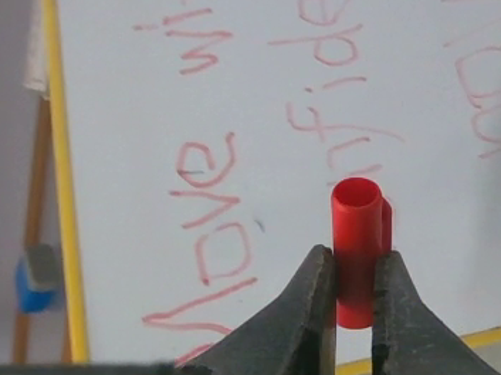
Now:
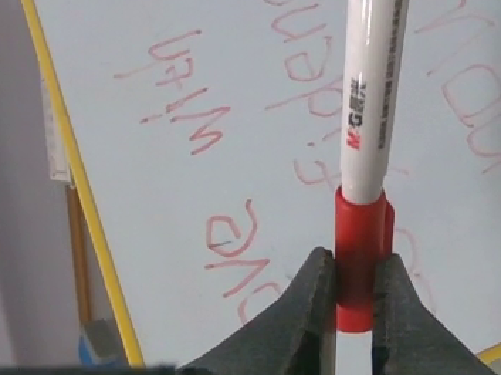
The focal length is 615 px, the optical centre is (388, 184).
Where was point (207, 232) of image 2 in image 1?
[180, 157]
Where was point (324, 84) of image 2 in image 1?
[335, 32]
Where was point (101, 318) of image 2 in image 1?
[47, 243]
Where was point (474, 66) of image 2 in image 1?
[494, 47]
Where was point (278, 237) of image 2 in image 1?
[254, 178]
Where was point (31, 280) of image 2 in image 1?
out of view
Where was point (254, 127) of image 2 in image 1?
[253, 59]
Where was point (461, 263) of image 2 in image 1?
[441, 244]
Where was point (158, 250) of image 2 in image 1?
[122, 165]
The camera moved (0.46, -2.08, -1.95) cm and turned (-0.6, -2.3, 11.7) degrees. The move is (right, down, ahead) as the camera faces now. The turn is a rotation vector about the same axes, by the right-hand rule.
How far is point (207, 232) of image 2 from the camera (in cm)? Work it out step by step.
Same point in image 1: (180, 157)
Lens distortion: small
With the camera's turn undone = (180, 157) rotated by (0.6, 2.3, -11.7) degrees = (205, 191)
Parallax in y = 191 - 232 = -41 px
Pixels from centre = 191 - 184 = 7 px
Depth = (focal length * move down - pixels from centre * move ahead) / parallax = (615 * (-2.08) - 7 * (-1.95)) / (-41) = (-1279.2 - (-13.65)) / (-41) = -1265.55 / (-41) = 30.9 cm
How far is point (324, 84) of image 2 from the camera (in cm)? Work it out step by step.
Same point in image 1: (335, 32)
Lens distortion: small
With the camera's turn undone = (335, 32) rotated by (0.6, 2.3, -11.7) degrees = (329, 37)
Parallax in y = 37 - 84 = -47 px
Pixels from centre = 37 - 184 = -147 px
Depth = (focal length * move down - pixels from centre * move ahead) / parallax = (615 * (-2.08) - (-147) * (-1.95)) / (-47) = (-1279.2 - 286.65) / (-47) = -1565.85 / (-47) = 33.3 cm
